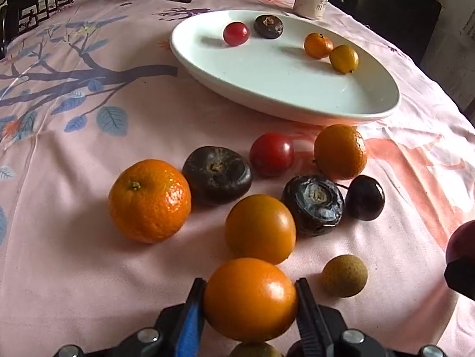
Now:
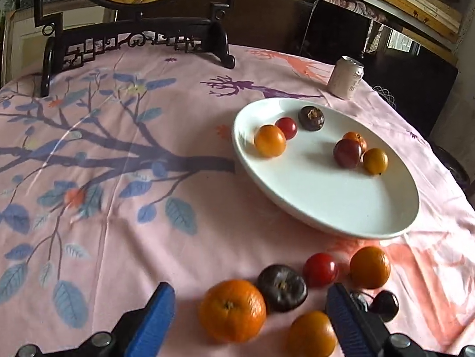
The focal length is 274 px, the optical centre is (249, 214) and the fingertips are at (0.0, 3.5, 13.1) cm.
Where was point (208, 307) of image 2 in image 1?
[114, 195]
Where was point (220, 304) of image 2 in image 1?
[125, 186]
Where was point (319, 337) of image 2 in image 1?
[264, 225]
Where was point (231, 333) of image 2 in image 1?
[139, 221]
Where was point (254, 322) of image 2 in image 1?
[170, 207]
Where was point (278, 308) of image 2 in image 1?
[211, 196]
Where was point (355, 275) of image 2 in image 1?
[320, 158]
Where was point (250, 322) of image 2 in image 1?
[163, 207]
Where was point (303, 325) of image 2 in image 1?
[241, 210]
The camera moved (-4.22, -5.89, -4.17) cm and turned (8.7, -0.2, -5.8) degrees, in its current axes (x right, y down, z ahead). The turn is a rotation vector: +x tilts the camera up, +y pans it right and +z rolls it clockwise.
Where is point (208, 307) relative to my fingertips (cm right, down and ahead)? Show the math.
Same point in image 1: (114, 195)
Lens distortion: too large to triangulate
Estimated depth ~ 17.1 cm
Right of the camera ~ -2.7 cm
Down from the camera ~ 6.1 cm
From the fingertips = (right, down, depth) - fingertips = (-2.7, 6.1, 17.1) - (0.0, 3.5, 13.1) = (-2.7, 2.6, 4.0) cm
Between the fingers? no
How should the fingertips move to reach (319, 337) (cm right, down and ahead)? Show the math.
Same point in image 1: (264, 225)
Lens distortion: too large to triangulate
Estimated depth ~ 17.1 cm
Right of the camera ~ 4.8 cm
Down from the camera ~ 8.5 cm
From the fingertips = (right, down, depth) - fingertips = (4.8, 8.5, 17.1) - (0.0, 3.5, 13.1) = (4.8, 5.0, 4.0) cm
Between the fingers? no
